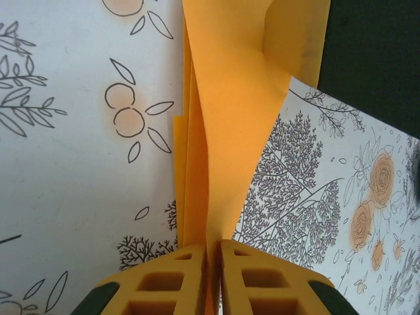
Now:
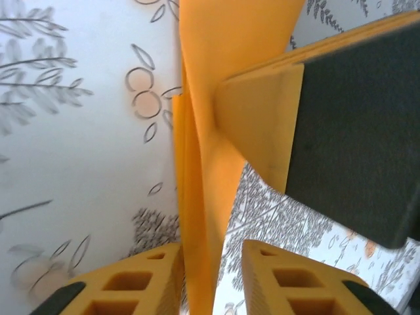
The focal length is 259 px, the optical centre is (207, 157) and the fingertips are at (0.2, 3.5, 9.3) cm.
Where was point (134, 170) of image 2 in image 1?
[116, 195]
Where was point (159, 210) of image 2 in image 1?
[147, 237]
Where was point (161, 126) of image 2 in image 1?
[145, 145]
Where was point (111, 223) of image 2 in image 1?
[92, 255]
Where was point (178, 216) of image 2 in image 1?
[169, 242]
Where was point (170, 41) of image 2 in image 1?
[152, 54]
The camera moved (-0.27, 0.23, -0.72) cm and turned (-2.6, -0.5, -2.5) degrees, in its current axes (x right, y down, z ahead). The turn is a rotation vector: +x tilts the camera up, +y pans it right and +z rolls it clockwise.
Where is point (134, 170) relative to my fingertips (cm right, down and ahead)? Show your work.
Same point in image 1: (116, 195)
Lens distortion: small
Without the rotation = (116, 195) rotated by (2.6, 0.5, 2.5) degrees = (118, 179)
Parallax in x = 118 - 134 = -16 px
Pixels from centre = 118 - 207 = -89 px
Depth = (focal length * move right - pixels from centre * move ahead) / parallax = (259 * (-0.27) - (-89) * (-0.72)) / (-16) = (-69.93 - 64.08) / (-16) = -134.01 / (-16) = 8.4 cm
Right of the camera = (x - centre x) * depth / focal length = (134 - 207) * 8.4 / 259 = -2.4 cm
Down from the camera = (y - centre y) * depth / focal length = (170 - 157) * 8.4 / 259 = 0.4 cm
Offset = (right, down, depth) - fingertips = (-2.4, 0.4, 8.4) - (0.2, 3.5, 9.3) = (-2.6, -3.1, -0.9) cm
Between the fingers? no
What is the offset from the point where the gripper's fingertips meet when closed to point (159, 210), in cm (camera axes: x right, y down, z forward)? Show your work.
Same point in image 1: (147, 237)
Lens distortion: small
Without the rotation = (147, 237) rotated by (2.6, 0.5, 2.5) degrees = (147, 222)
Parallax in x = 147 - 159 = -12 px
Pixels from centre = 147 - 207 = -60 px
Depth = (focal length * move right - pixels from centre * move ahead) / parallax = (259 * (-0.27) - (-60) * (-0.72)) / (-12) = (-69.93 - 43.2) / (-12) = -113.13 / (-12) = 9.4 cm
Right of the camera = (x - centre x) * depth / focal length = (159 - 207) * 9.4 / 259 = -1.7 cm
Down from the camera = (y - centre y) * depth / focal length = (210 - 157) * 9.4 / 259 = 1.9 cm
Offset = (right, down, depth) - fingertips = (-1.7, 1.9, 9.4) - (0.2, 3.5, 9.3) = (-1.9, -1.6, 0.1) cm
Between the fingers? maybe
